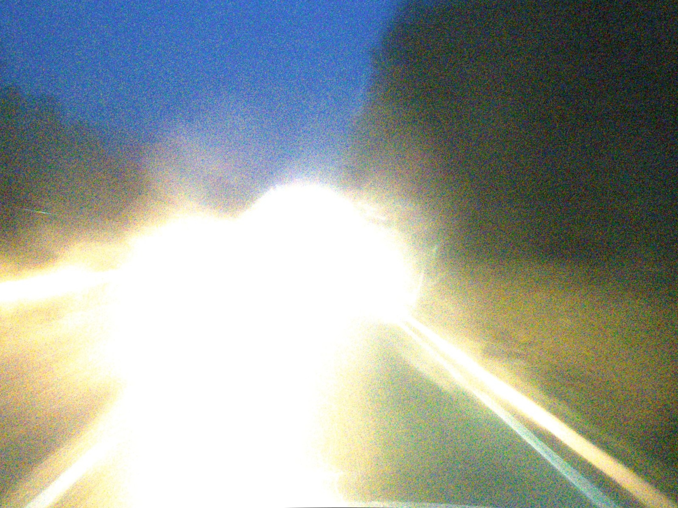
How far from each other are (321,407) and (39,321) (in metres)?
9.39

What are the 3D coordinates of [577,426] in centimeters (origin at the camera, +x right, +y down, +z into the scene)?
(205, 141, 588)

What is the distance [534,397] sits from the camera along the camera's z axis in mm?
6971

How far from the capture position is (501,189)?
22748 millimetres

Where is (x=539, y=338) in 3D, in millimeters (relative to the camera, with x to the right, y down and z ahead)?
(3296, 1329, 11267)

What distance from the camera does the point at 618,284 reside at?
12.1m

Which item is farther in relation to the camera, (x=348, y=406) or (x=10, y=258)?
(x=10, y=258)

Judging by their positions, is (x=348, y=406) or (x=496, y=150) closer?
(x=348, y=406)

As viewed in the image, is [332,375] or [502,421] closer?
[502,421]

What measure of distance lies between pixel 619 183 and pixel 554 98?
7123 mm

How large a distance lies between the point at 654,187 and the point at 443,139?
20967 millimetres

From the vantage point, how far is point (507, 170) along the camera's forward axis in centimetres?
2329

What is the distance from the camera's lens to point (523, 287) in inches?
639

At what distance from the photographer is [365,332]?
12.6 m

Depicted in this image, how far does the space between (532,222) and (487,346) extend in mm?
9521

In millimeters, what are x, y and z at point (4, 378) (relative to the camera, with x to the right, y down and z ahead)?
(-3706, 1314, 7578)

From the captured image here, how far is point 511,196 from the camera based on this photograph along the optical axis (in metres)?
22.3

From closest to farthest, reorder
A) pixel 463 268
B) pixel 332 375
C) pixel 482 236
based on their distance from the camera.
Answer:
1. pixel 332 375
2. pixel 482 236
3. pixel 463 268

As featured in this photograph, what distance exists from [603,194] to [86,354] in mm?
11100

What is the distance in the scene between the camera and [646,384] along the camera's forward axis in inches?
292

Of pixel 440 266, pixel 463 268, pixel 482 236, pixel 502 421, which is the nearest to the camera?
pixel 502 421

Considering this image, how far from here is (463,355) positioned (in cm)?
1010

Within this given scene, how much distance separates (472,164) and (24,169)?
1459 inches
